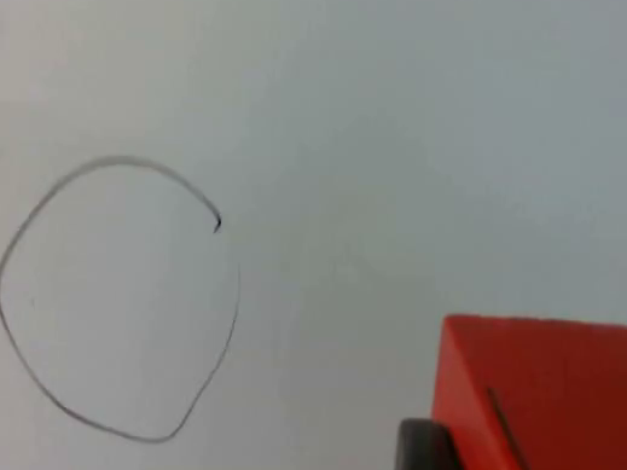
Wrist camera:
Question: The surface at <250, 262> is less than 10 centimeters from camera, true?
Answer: No

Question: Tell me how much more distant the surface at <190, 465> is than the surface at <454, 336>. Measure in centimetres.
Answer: 20.1

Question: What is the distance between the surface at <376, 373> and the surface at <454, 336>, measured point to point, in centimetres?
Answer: 21.0

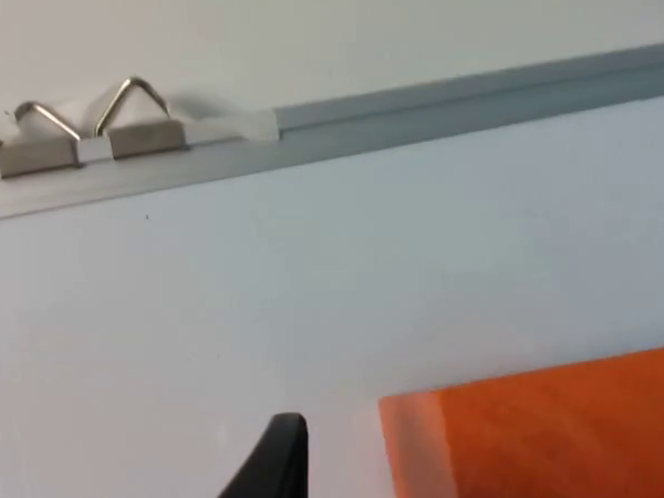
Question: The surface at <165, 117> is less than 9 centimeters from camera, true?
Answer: No

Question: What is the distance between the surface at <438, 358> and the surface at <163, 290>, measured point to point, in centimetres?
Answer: 7.5

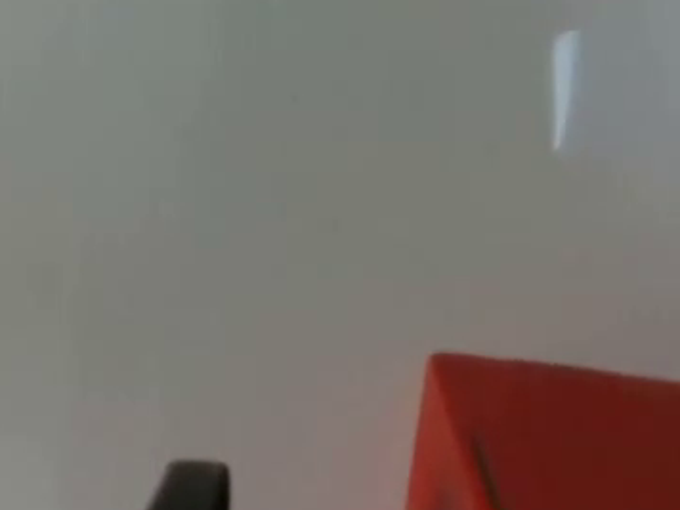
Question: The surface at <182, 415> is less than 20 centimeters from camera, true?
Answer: Yes

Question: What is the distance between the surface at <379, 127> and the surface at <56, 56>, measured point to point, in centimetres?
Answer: 4.4

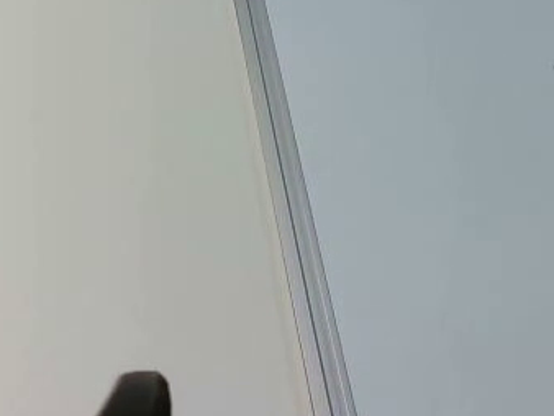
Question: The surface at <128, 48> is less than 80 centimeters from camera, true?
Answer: Yes

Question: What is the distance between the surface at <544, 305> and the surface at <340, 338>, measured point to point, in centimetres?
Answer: 9.2

